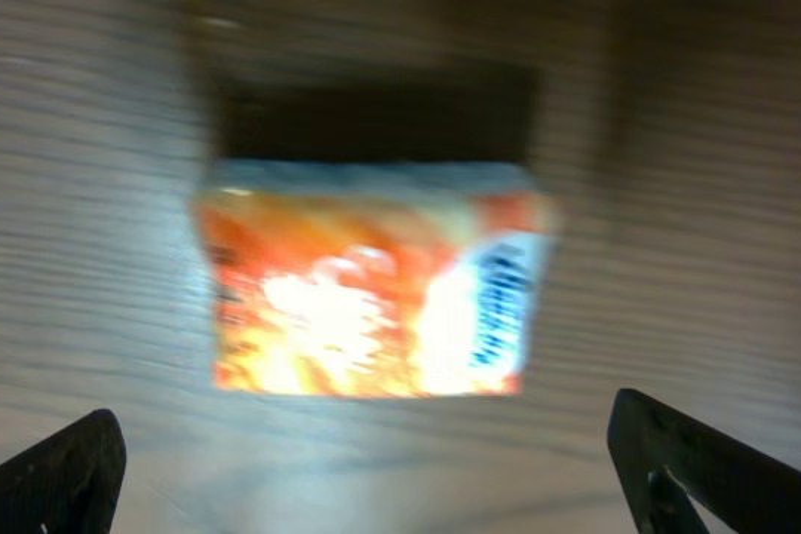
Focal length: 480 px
fingertips to the packet @ (377, 258), forward component along the gripper's axis only (centimetres)? Answer: Approximately 1.3 centimetres
Estimate the left/right move needed to align the gripper with the packet @ (377, 258). Give it in centimetres. Answer: 0.4 centimetres to the right
